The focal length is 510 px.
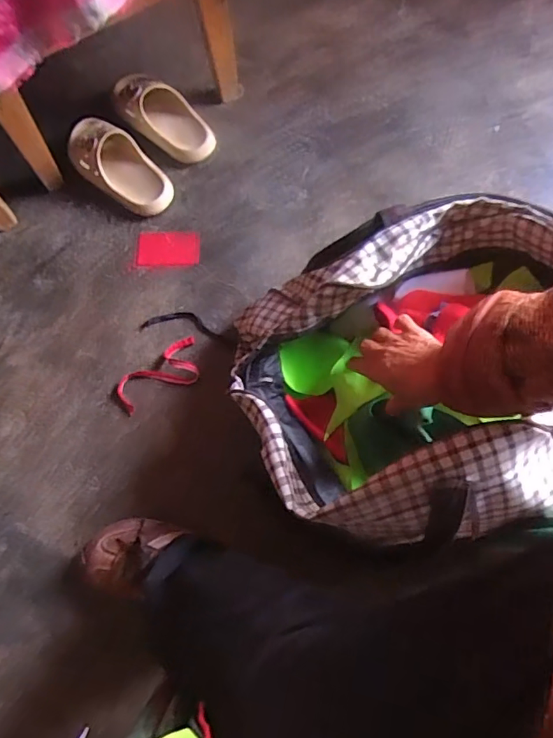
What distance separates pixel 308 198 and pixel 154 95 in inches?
12.29

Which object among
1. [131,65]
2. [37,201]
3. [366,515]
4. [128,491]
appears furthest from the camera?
[131,65]

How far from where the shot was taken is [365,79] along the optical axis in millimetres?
914

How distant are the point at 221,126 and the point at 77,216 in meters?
0.29

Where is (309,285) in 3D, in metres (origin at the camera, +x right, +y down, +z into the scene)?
(0.041, -0.105, 0.643)

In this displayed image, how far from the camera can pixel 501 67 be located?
2.986 feet

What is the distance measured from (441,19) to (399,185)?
0.38 meters

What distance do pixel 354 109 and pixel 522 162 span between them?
29.9cm

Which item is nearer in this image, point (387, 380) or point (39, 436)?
point (387, 380)

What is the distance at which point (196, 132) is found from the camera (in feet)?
2.84

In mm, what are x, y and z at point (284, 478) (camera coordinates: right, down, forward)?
(8, 114, 533)

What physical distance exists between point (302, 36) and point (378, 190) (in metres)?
0.36

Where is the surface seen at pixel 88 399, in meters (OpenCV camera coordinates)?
(-0.279, 0.045, 0.758)

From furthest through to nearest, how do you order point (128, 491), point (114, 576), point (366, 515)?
1. point (128, 491)
2. point (114, 576)
3. point (366, 515)

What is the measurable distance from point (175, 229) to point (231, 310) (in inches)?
6.89

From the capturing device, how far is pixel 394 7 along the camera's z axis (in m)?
0.94

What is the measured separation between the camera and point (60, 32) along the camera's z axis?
1.872 ft

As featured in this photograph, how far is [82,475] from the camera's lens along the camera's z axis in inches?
28.31

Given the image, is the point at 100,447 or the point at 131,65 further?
the point at 131,65

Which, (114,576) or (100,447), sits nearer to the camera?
(114,576)

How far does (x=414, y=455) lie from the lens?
1.615ft

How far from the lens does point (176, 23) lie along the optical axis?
2.882 ft

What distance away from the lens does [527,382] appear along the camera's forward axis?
0.41 metres
